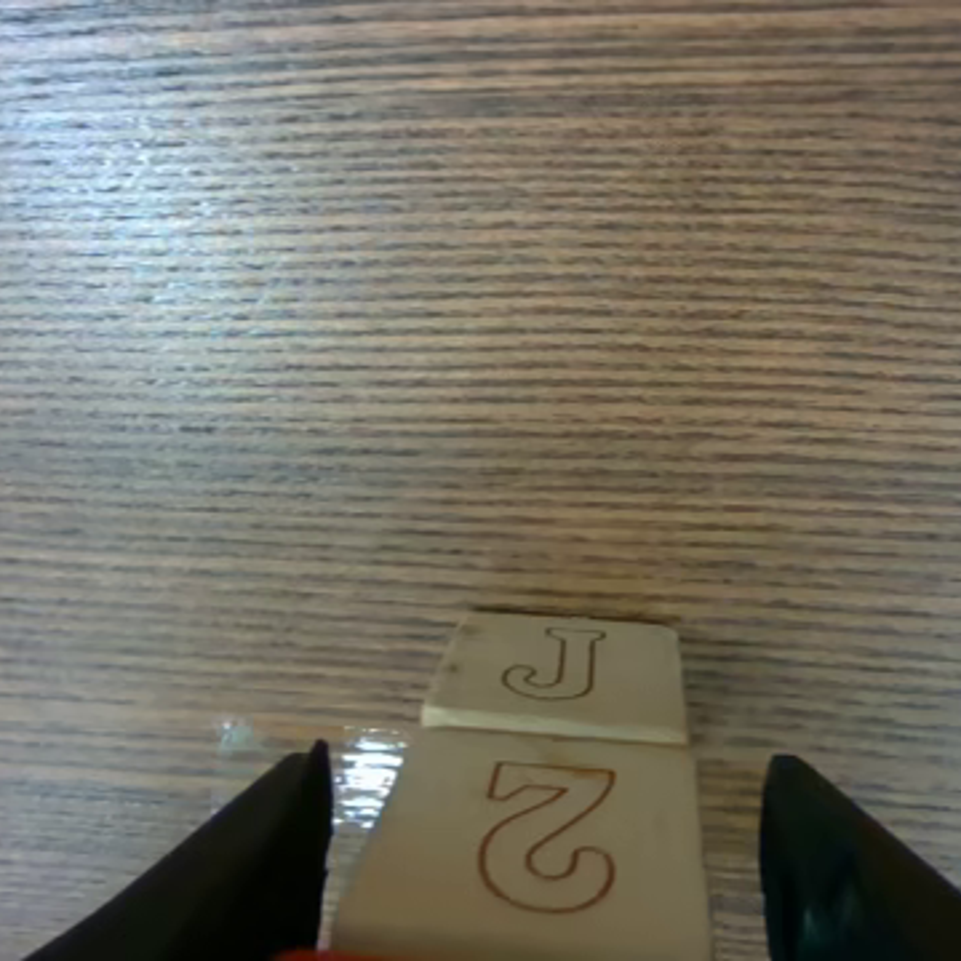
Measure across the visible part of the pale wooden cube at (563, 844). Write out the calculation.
Actual span: about 3.0 cm
Edge pixels: (367, 844), (700, 844)
Span in the image = 700 - 367 = 333 px
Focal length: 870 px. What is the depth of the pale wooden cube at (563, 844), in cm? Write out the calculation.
Distance = focal length * actual span / span in the image = 870 * 3.0 / 333 = 7.8 cm
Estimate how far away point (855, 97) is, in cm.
10.5
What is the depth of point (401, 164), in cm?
11.1
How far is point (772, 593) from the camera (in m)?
0.121
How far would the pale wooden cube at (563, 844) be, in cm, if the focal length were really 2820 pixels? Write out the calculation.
Distance = focal length * actual span / span in the image = 2820 * 3.0 / 333 = 25.4 cm
